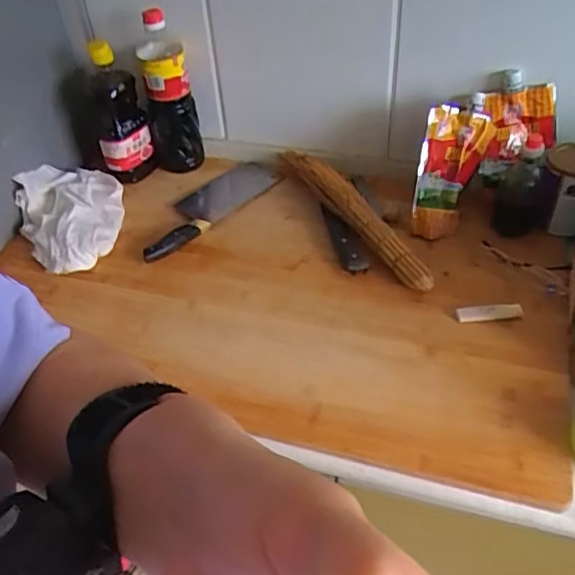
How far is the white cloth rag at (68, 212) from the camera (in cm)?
92.5
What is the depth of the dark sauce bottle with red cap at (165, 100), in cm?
102.1
